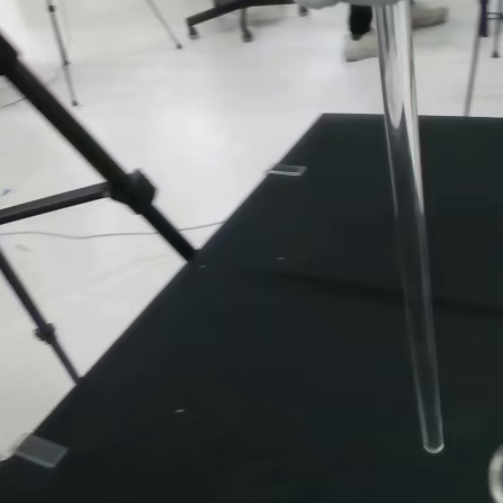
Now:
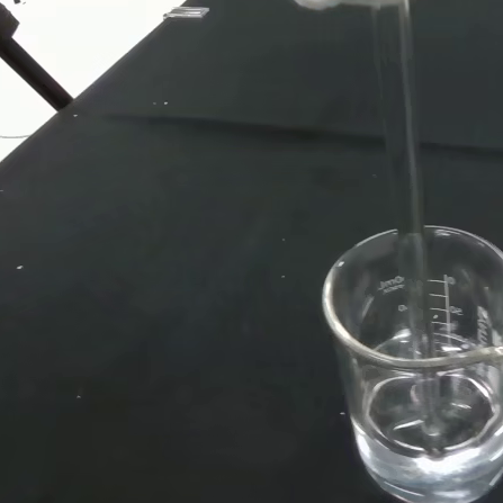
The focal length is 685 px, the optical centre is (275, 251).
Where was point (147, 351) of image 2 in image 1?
[301, 494]
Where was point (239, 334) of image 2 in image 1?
[377, 483]
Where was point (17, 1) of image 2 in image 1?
[76, 105]
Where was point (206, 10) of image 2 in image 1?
[304, 169]
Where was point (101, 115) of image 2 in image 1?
[225, 267]
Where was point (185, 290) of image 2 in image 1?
[324, 439]
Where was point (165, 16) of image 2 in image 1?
[267, 172]
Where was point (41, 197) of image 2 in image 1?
[185, 344]
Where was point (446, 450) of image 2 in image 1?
out of view
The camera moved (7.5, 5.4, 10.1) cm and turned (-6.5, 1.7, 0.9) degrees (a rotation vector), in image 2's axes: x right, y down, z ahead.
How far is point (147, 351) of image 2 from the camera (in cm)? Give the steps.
In image 1: (301, 494)
Lens distortion: small
Without the rotation = (301, 494) rotated by (6.5, -1.7, -0.9) degrees = (283, 409)
Parallax in x = 283 - 147 = 136 px
Pixels from centre = 283 - 275 = 8 px
Depth = (focal length · move right - pixels from centre · move ahead) / parallax = (685 · 7.5 - 8 · 10.1) / 136 = (5137.5 - 80.8) / 136 = 5056.7 / 136 = 37.2 cm
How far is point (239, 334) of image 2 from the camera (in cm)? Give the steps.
In image 1: (377, 483)
Lens distortion: small
Without the rotation = (377, 483) rotated by (6.5, -1.7, -0.9) degrees = (356, 397)
Parallax in x = 356 - 239 = 117 px
Pixels from centre = 356 - 275 = 81 px
Depth = (focal length · move right - pixels from centre · move ahead) / parallax = (685 · 7.5 - 81 · 10.1) / 117 = (5137.5 - 818.1) / 117 = 4319.4 / 117 = 36.9 cm
